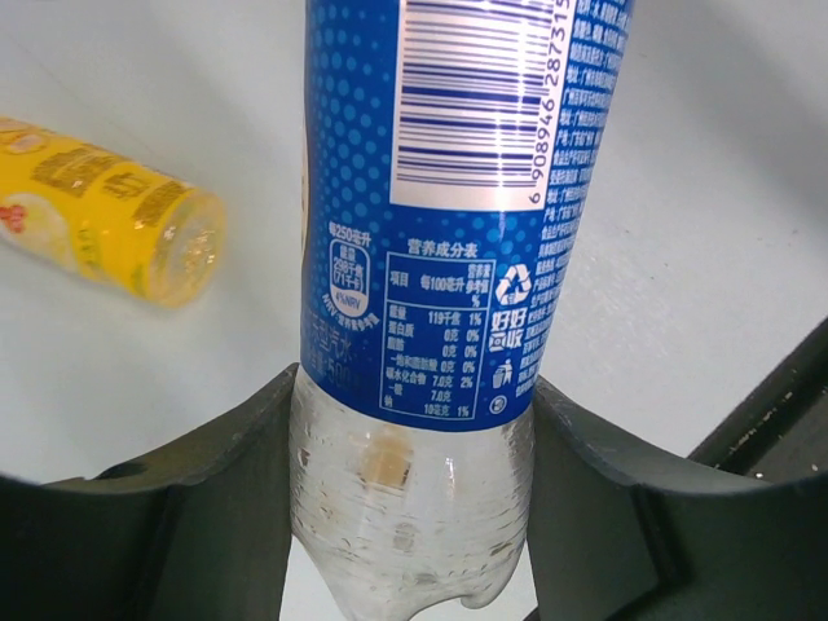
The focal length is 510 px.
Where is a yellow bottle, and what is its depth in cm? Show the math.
Position in the image: (105, 214)
Endpoints: (77, 274), (122, 155)
Size in the image = √((122 − 77)² + (274 − 155)²) = 127 px
True size ≈ 6.5 cm
Depth = focal length × true size ÷ size in the image = 510 × 6.5 ÷ 127 = 26.1 cm
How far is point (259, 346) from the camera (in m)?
0.310
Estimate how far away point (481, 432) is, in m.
0.092
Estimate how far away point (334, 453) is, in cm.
9.7
